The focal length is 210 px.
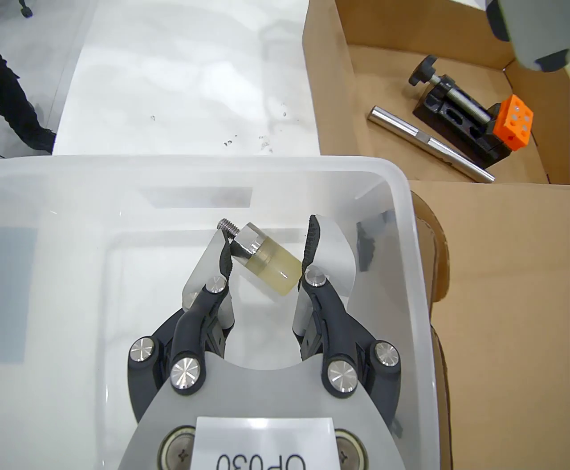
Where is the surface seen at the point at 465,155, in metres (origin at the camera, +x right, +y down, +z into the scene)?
(0.220, -0.085, 0.228)

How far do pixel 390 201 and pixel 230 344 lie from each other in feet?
0.483

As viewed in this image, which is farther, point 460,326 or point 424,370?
point 460,326

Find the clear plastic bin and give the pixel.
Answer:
(222, 162)

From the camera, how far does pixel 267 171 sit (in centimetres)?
10.0

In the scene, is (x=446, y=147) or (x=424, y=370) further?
(x=446, y=147)

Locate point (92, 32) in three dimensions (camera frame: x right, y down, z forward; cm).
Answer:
(-20.2, -22.6, 22.4)

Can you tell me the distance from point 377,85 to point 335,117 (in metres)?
0.122

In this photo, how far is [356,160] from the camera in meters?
0.101

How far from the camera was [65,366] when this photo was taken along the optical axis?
0.149 m

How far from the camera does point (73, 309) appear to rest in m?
0.158

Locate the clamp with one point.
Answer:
[511,123]

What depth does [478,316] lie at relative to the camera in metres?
0.134

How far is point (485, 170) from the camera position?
22.7 cm

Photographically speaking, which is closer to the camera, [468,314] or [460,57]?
[468,314]

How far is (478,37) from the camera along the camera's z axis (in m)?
0.231

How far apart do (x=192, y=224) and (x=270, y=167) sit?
10.2 centimetres

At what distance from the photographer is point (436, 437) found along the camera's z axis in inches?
3.07

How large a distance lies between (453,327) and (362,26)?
1.022 ft
